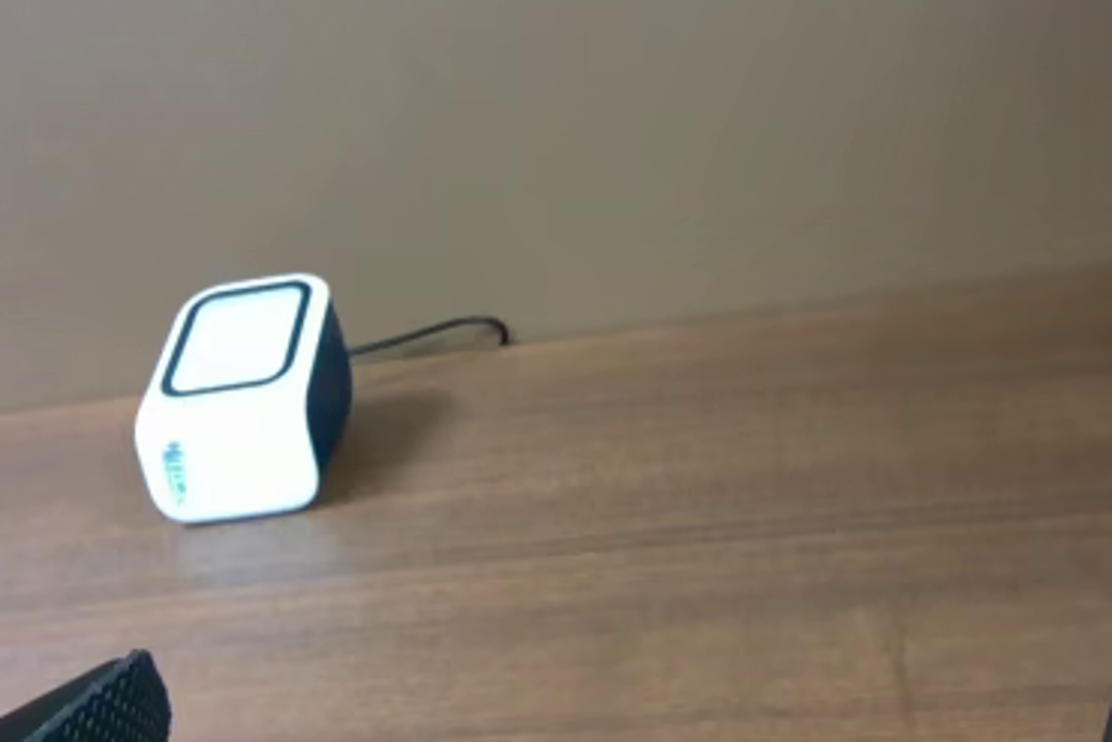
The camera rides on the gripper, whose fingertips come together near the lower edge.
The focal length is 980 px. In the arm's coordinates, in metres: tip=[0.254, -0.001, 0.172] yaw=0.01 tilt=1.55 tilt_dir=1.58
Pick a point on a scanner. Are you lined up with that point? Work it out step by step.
Scanner: pixel (244, 401)
Going straight down, the gripper lands: below the picture
Offset right in the picture ~ -0.217 m
Offset up in the picture ~ 0.353 m
Picture right, in the arm's axes = (cos(yaw), sin(yaw)) = (cos(0.01), sin(0.01)) = (1.000, 0.010)
Picture up, in the arm's axes = (-sin(yaw), cos(yaw)) = (-0.010, 1.000)
Move = offset right * picture right + offset up * picture up = -0.217 * (1.000, 0.010) + 0.353 * (-0.010, 1.000) = (-0.221, 0.351) m
New position = tip + move = (0.254, -0.001) + (-0.221, 0.351) = (0.033, 0.350) m
Length of the move = sqrt((-0.221)**2 + 0.351**2) = 0.415 m
Lined up (within 0.02 m)? 0.415 >= 0.02, so no
